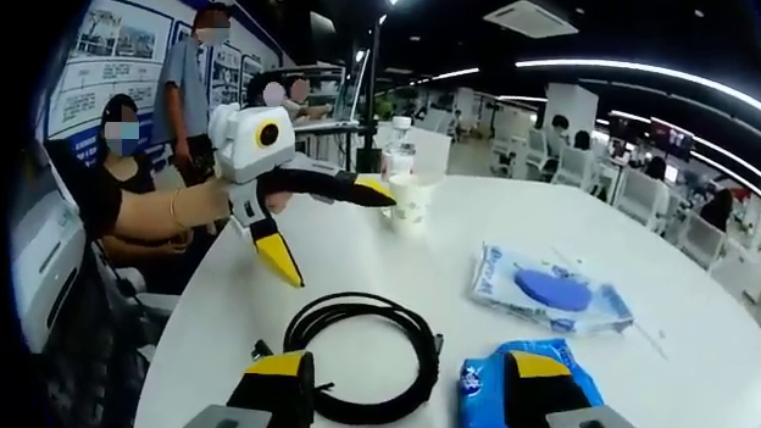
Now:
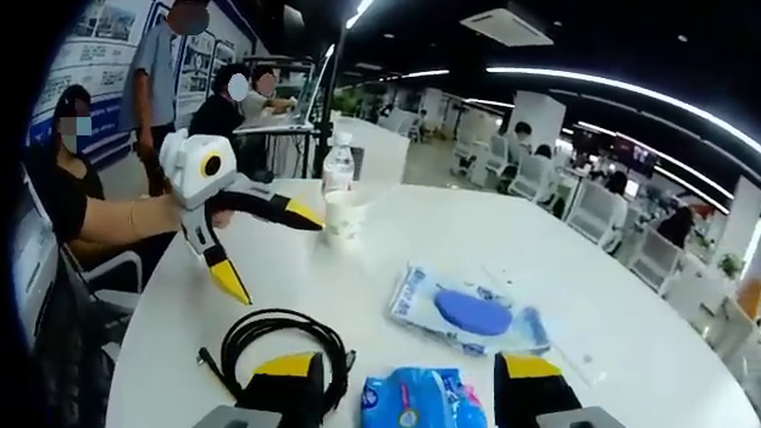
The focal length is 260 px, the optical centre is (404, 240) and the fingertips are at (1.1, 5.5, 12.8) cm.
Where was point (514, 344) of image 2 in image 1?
[599, 318]
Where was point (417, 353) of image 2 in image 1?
[507, 332]
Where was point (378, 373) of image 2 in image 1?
[476, 354]
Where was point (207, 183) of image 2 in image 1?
[262, 155]
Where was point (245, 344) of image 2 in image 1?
[313, 333]
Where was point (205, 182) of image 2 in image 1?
[260, 153]
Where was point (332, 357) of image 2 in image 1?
[417, 343]
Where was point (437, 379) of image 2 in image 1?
[552, 349]
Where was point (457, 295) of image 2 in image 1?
[536, 274]
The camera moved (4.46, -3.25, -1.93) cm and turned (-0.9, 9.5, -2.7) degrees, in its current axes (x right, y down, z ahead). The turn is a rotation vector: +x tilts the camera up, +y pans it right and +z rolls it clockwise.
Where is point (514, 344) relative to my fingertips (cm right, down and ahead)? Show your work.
Same point in image 1: (599, 318)
Lens distortion: too large to triangulate
Depth ≈ 27.9 cm
Right of the camera ≈ 13.5 cm
Down from the camera ≈ 12.7 cm
Offset = (right, down, depth) - fingertips = (13.5, 12.7, 27.9) - (1.1, 5.5, 12.8) = (12.4, 7.2, 15.1) cm
Would the fingertips close on that exact spot? no
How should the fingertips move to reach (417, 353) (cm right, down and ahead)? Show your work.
Same point in image 1: (507, 332)
Lens distortion: too large to triangulate
Depth ≈ 27.3 cm
Right of the camera ≈ 1.5 cm
Down from the camera ≈ 12.7 cm
Offset = (right, down, depth) - fingertips = (1.5, 12.7, 27.3) - (1.1, 5.5, 12.8) = (0.4, 7.2, 14.5) cm
Would the fingertips close on that exact spot? no
